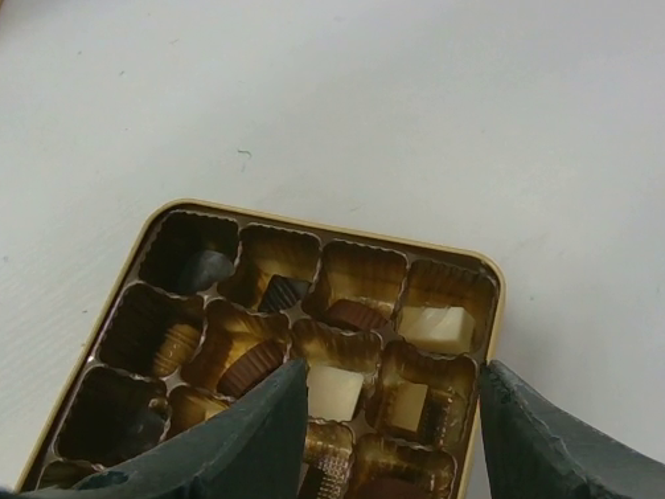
Q: How far from the tips of my gripper is the chocolate at pixel x=262, y=358?
A: Approximately 138 millimeters.
Q: How far from the tips of my gripper is the small shiny dimpled tray at pixel x=254, y=290?
A: Approximately 163 millimeters.
